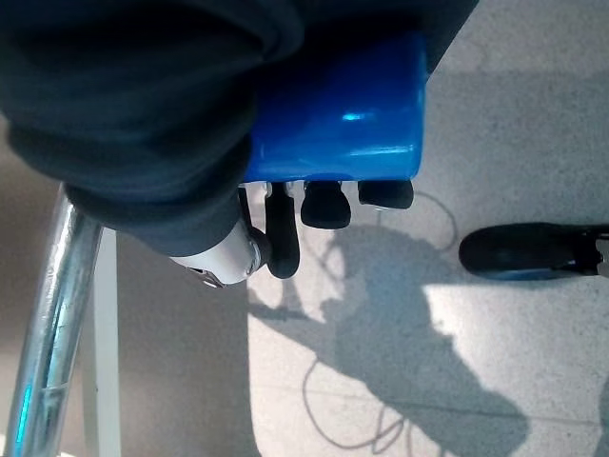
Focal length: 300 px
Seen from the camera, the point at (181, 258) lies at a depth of 0.096 metres.
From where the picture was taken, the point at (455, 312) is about 0.412 metres away.
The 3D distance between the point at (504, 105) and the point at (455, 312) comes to 0.278 metres.
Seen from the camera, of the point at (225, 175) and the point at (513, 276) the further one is the point at (513, 276).
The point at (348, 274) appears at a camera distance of 0.440 metres.
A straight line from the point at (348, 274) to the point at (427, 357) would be 0.155 metres long.
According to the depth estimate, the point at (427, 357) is 0.419 metres from the camera.
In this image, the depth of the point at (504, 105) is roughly 0.387 metres.
